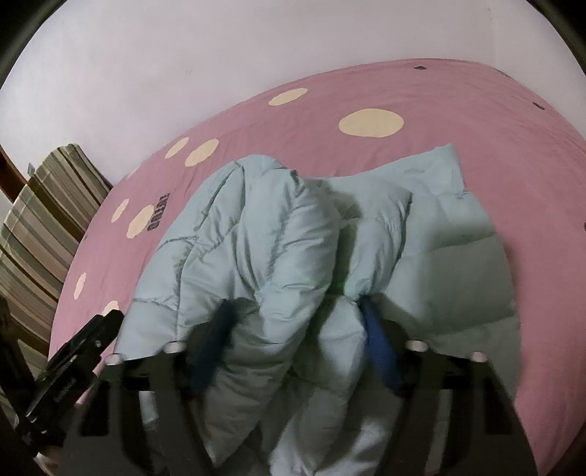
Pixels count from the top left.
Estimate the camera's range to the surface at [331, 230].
11.8 cm
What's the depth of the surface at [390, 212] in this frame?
14.5 cm
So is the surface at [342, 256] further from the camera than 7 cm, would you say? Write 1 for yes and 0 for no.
1
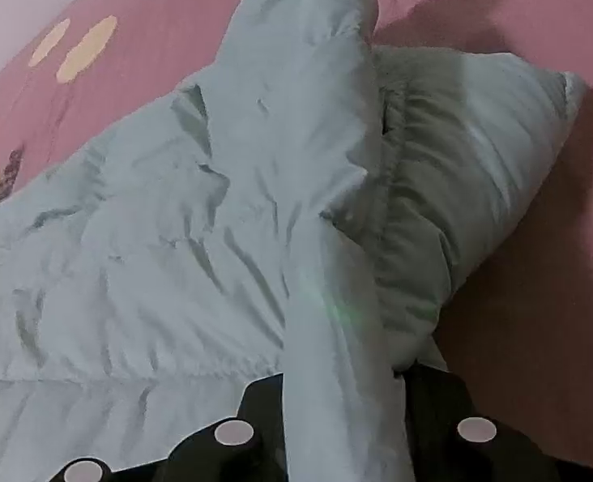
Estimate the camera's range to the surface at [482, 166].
12.6 cm
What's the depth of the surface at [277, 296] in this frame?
14.7 cm
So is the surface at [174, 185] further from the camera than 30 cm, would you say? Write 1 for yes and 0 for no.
0
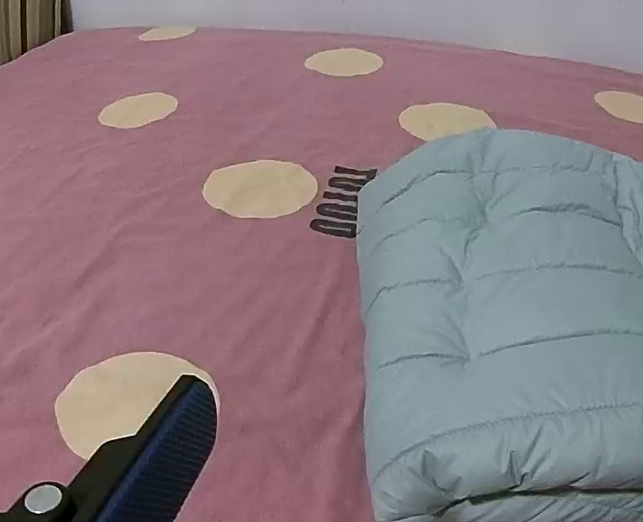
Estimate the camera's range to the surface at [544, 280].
29.3 cm
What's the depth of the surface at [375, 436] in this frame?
26.0 cm
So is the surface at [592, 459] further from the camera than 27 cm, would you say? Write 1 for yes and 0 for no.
0
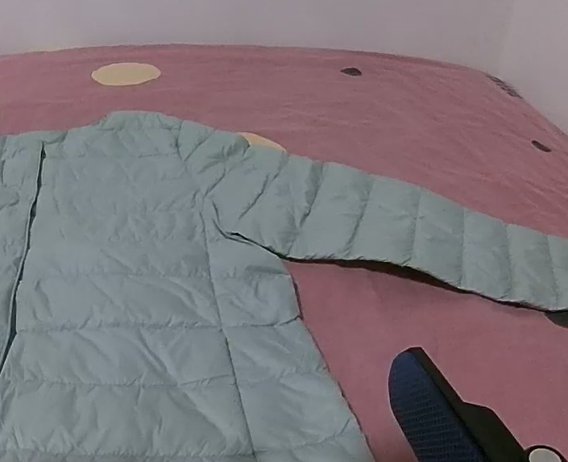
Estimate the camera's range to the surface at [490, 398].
32.8 cm
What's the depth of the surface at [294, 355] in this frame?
33.7 cm
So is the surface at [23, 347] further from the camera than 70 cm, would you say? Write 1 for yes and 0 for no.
0
